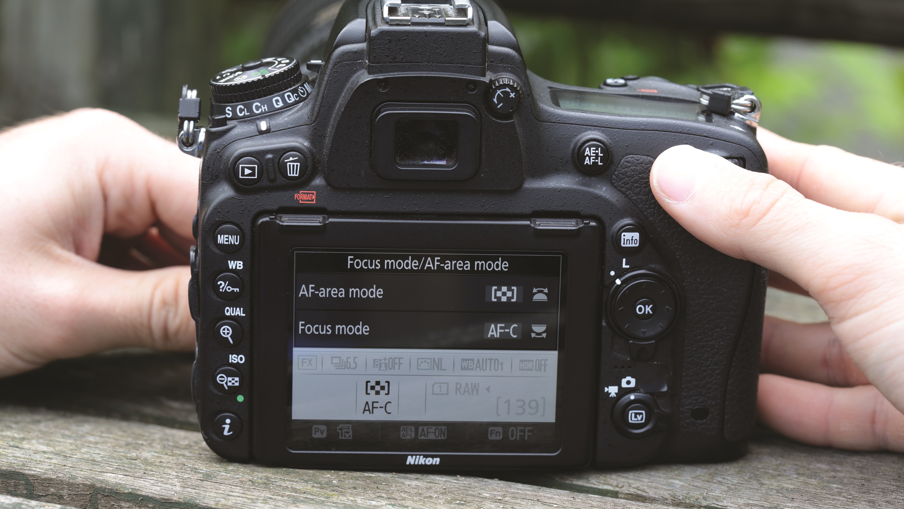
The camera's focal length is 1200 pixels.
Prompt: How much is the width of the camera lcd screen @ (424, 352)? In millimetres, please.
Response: 66mm

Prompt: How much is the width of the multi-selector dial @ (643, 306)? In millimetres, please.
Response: 16mm

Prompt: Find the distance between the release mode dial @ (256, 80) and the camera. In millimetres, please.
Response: 295mm

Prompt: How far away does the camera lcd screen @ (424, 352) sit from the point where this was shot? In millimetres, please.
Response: 299mm

